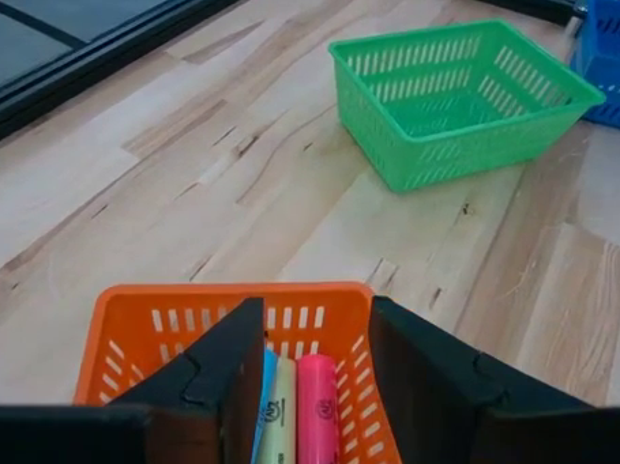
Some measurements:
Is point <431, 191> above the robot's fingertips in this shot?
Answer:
yes
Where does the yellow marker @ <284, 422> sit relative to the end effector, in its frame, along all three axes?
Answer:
1 centimeter left, then 8 centimeters down, then 5 centimeters forward
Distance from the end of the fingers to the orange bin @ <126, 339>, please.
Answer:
11 centimeters
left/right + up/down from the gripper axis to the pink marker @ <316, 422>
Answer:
1 centimeter right, then 8 centimeters down
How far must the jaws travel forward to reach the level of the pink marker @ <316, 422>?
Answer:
5 centimeters
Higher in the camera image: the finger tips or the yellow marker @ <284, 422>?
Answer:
the finger tips
